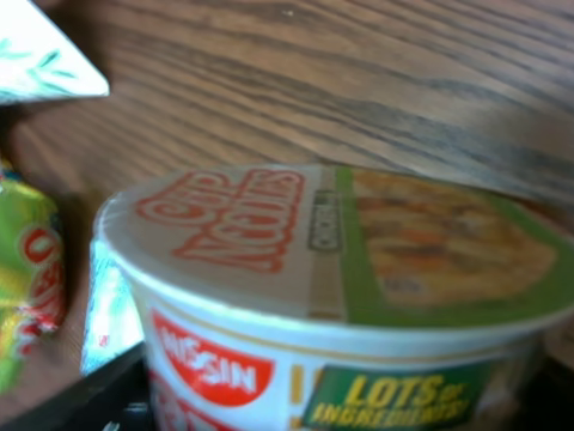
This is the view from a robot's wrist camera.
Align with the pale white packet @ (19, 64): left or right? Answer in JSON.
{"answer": "left"}
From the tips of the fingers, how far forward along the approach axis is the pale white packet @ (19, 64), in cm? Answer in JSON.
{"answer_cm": 12.2}
